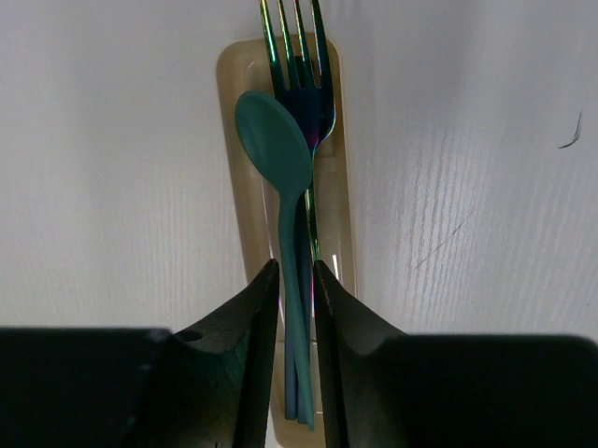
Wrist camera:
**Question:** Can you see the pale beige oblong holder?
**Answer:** Yes.

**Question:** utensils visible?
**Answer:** Yes.

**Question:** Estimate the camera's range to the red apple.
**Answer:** This photo doesn't show any red apple.

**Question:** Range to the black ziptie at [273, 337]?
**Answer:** I don't see a black ziptie.

